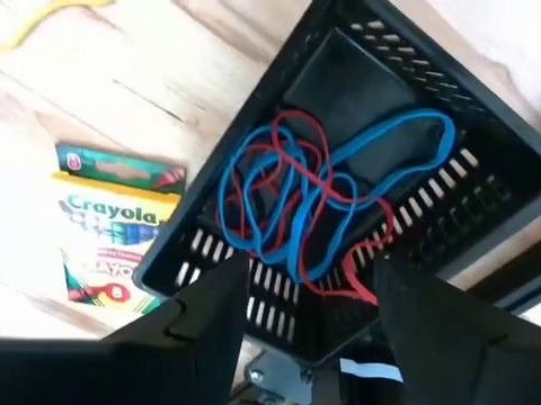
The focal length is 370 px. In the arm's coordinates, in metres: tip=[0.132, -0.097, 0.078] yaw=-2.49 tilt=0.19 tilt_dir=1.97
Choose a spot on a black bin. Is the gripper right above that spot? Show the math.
Black bin: pixel (503, 146)
Spot straight below the gripper: (307, 150)
Error right in the image ≈ 0.082 m
Error up in the image ≈ 0.014 m
Image right, in the arm's axes = (cos(yaw), sin(yaw)) = (cos(-2.49), sin(-2.49)) = (-0.795, -0.606)
Image up, in the arm's axes = (-sin(yaw), cos(yaw)) = (0.606, -0.795)
Move = error right × image right + error up × image up = 0.082 × (-0.795, -0.606) + 0.014 × (0.606, -0.795) = (-0.057, -0.061) m
Target = tip + move = (0.132, -0.097) + (-0.057, -0.061) = (0.075, -0.158) m
Distance to move = √((-0.057)² + (-0.061)²) = 0.083 m
Lined up (within 0.02 m)? 0.083 ≥ 0.02, so no
